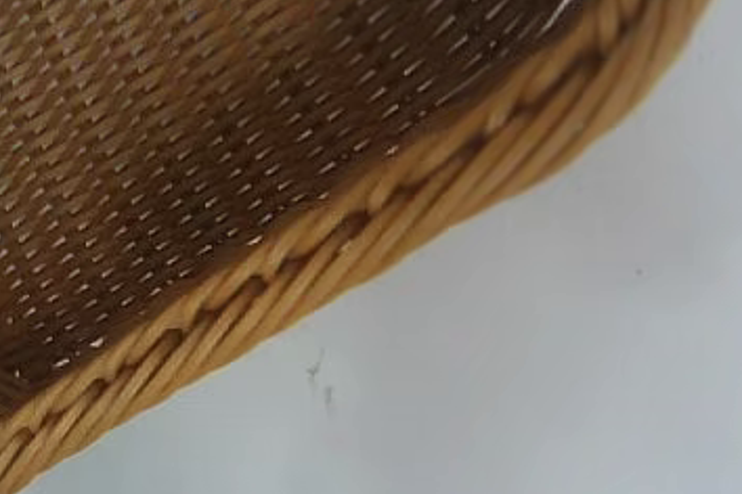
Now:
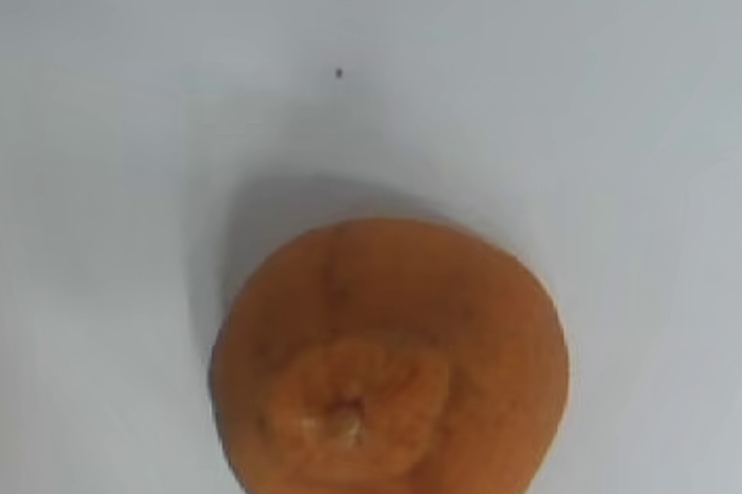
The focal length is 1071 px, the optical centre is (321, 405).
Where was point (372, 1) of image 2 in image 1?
out of view
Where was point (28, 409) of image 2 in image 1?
out of view
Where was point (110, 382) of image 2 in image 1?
out of view
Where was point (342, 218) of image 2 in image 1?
out of view
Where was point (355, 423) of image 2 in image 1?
out of view
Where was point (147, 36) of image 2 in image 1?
out of view
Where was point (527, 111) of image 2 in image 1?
out of view
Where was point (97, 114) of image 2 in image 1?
out of view
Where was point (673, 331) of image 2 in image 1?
out of view
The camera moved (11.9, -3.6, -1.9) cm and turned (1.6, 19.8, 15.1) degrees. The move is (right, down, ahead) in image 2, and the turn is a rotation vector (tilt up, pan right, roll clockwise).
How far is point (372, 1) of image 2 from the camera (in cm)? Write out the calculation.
In image 1: out of view, so can't triangulate
Depth ~ 27.1 cm
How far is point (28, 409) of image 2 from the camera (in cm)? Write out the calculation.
In image 1: out of view, so can't triangulate
Depth ~ 30.1 cm
